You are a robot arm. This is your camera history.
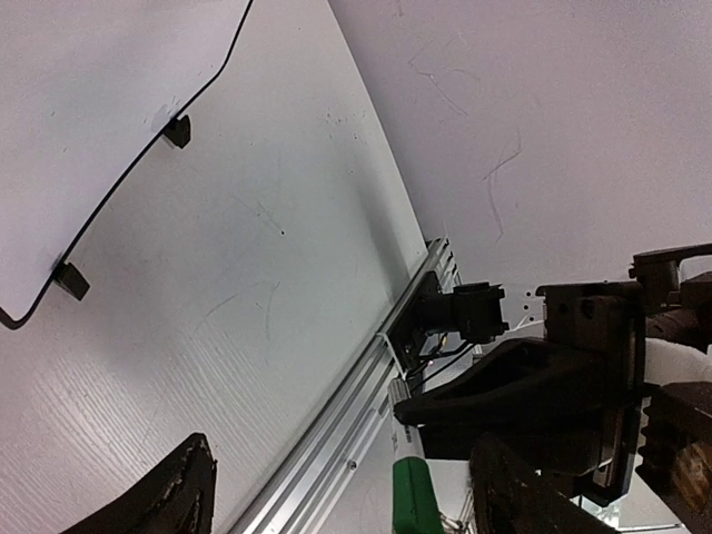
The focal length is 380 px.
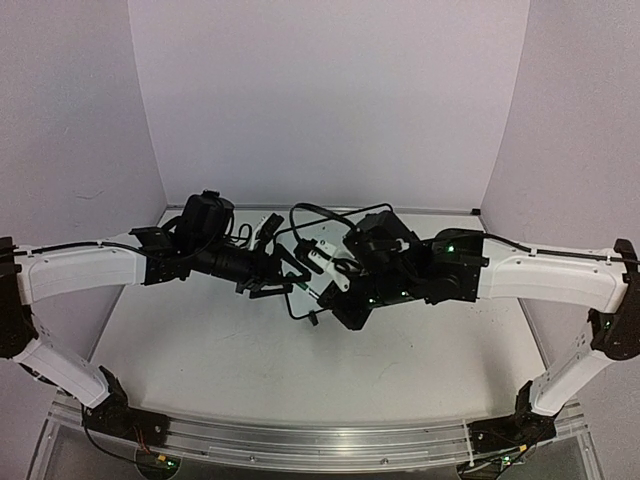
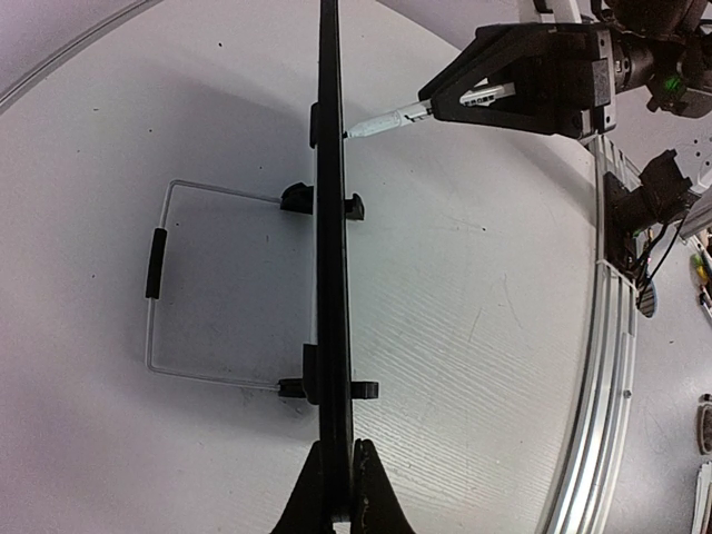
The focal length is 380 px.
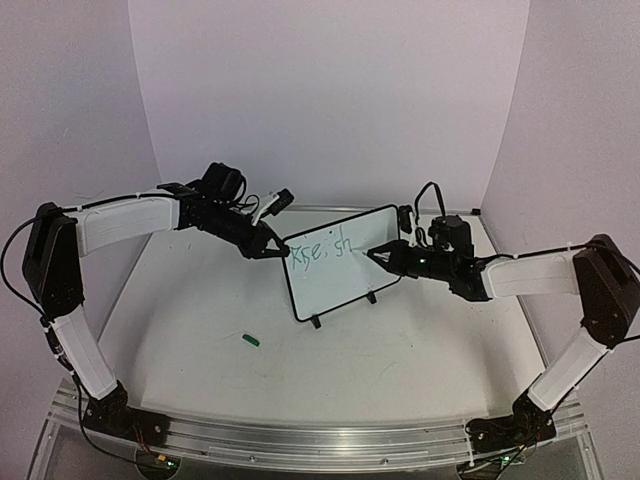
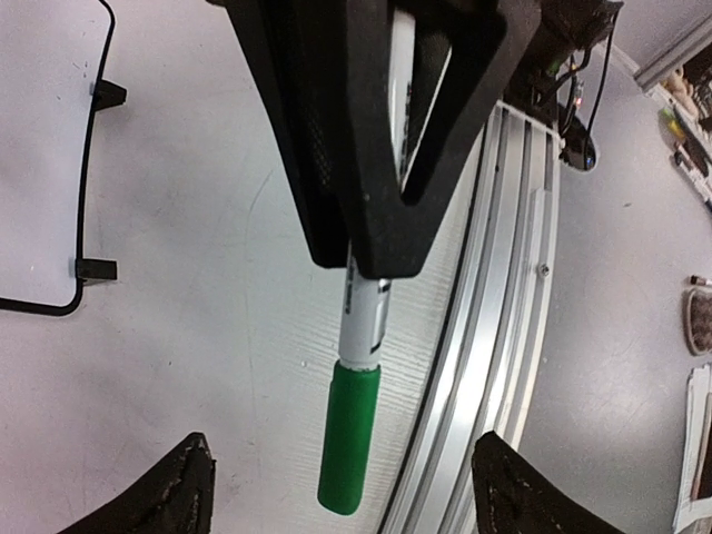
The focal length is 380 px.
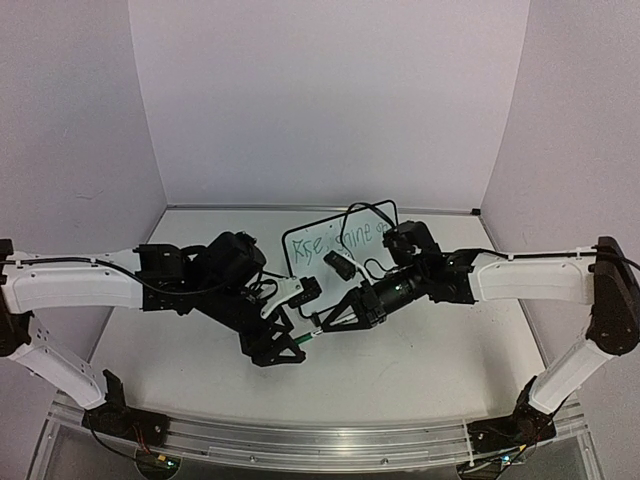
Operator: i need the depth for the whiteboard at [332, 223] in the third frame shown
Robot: Somewhere near 3.2 in.
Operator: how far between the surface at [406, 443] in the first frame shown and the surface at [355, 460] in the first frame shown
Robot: Roughly 13.8 in.
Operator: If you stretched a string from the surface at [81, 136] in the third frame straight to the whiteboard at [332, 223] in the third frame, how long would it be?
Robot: About 13.4 in.
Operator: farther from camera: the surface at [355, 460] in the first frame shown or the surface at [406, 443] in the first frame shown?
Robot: I'd go with the surface at [355, 460] in the first frame shown.
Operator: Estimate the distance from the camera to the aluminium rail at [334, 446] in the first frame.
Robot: Maybe 15.5 in.
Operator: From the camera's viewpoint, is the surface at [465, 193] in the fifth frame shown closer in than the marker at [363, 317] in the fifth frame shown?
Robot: No.
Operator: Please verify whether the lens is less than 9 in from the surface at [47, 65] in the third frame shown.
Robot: No.
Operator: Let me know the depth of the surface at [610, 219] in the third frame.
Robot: Estimated at 19.0 in.
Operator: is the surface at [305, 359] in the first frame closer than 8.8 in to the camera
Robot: No.
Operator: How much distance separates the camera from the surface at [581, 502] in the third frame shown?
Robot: The camera is 11.4 in from the surface at [581, 502] in the third frame shown.
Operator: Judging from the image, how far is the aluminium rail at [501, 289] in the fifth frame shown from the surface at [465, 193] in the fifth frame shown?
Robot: My estimate is 3.7 in.
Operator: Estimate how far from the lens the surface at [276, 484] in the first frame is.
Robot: Approximately 12.7 in.
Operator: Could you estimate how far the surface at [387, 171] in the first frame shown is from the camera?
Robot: Estimated at 24.9 in.
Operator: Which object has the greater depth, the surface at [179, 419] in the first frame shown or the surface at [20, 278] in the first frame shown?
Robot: Farther: the surface at [179, 419] in the first frame shown
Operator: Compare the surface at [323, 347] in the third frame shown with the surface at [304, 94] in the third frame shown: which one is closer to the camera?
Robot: The surface at [323, 347] in the third frame shown is the nearer one.
